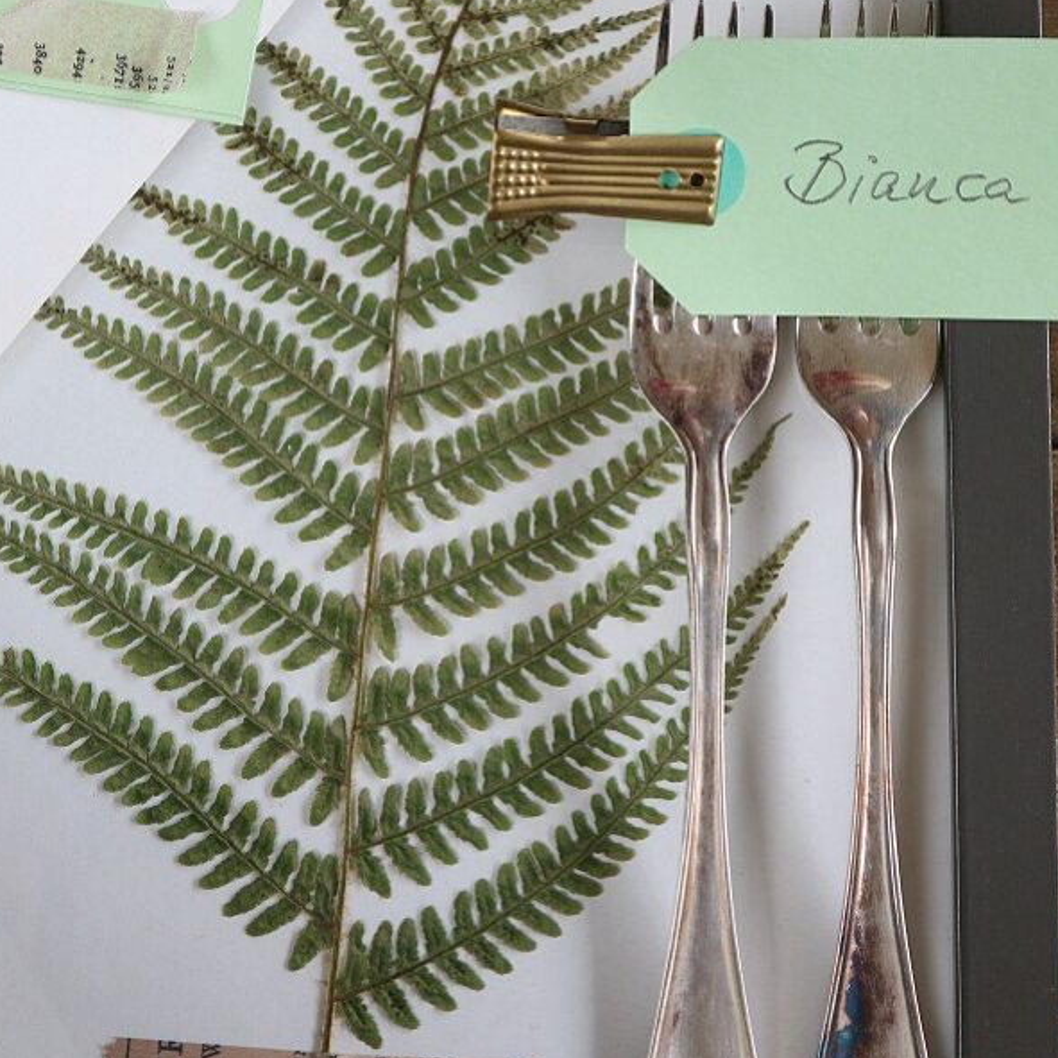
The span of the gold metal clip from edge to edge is 1.7 cm.
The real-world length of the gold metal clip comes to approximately 3.8 cm.
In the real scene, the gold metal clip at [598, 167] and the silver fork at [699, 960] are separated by 13.1 cm, point to point.
